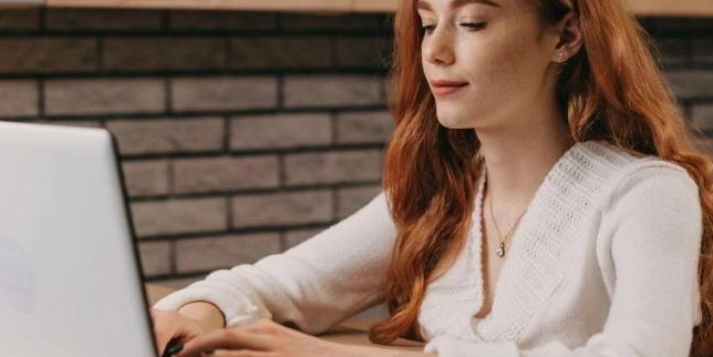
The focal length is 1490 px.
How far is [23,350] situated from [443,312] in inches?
21.4

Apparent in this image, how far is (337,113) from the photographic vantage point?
3079 millimetres

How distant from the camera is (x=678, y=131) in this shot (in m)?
1.70

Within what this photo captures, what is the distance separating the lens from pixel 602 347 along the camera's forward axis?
139cm

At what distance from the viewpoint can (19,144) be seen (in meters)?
1.28

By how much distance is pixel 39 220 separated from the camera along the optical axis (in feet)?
4.22

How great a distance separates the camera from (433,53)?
164 centimetres

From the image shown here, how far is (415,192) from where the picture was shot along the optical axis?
1853 millimetres

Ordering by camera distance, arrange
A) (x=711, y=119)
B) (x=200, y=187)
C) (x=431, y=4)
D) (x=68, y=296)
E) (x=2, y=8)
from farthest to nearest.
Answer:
(x=711, y=119)
(x=200, y=187)
(x=2, y=8)
(x=431, y=4)
(x=68, y=296)

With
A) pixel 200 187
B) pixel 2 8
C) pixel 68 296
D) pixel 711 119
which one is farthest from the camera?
pixel 711 119

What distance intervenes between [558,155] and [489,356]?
0.41 m

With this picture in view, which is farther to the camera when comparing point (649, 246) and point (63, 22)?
point (63, 22)

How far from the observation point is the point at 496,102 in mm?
1644

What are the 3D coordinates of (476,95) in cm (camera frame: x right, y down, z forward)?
(13, -9, 163)

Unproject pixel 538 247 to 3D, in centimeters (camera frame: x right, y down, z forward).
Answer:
(20, 8, 164)

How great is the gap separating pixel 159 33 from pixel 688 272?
1.57 m

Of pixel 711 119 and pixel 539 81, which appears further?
pixel 711 119

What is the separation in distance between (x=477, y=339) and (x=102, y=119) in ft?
4.30

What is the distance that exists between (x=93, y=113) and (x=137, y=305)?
162 cm

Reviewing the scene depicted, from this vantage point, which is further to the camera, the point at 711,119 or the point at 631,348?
the point at 711,119

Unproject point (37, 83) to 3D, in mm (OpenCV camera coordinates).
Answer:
(-584, -173, 2715)

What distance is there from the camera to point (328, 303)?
1.88 metres

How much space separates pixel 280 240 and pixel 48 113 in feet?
1.84
